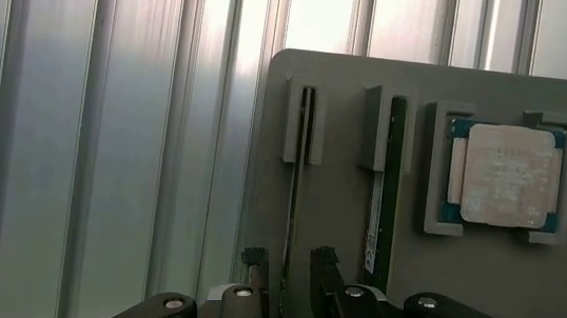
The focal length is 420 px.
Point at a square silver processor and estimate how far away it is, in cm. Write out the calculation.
Pixel: (506, 169)
Edges: (450, 169), (559, 181)
Apparent span = sqrt((559 - 450)**2 + (181 - 169)**2) = 110 px
Actual span ~ 4.9 cm
Depth = focal length * actual span / apparent span = 420 * 4.9 / 110 = 18.7 cm
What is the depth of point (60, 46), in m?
0.192
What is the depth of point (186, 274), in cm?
19.4
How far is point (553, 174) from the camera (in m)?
0.178
